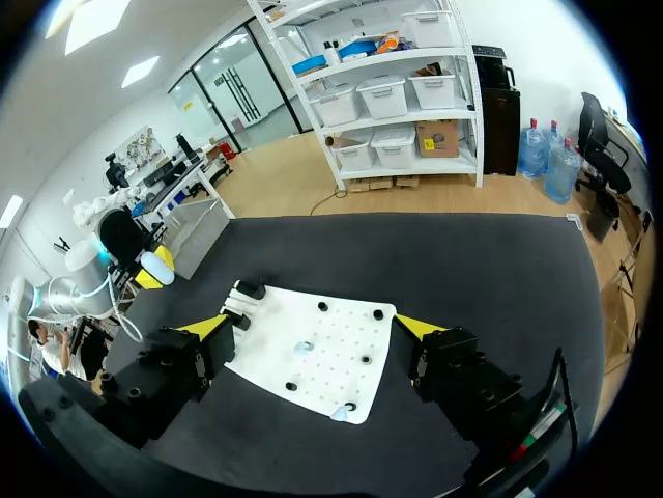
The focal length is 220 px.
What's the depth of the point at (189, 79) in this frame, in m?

~2.974 metres

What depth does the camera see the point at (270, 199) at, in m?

~2.237 metres

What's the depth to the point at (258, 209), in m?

~2.199 metres

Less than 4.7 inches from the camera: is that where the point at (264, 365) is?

no

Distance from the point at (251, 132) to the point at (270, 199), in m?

~2.411 metres

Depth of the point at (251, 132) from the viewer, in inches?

~147.5 inches

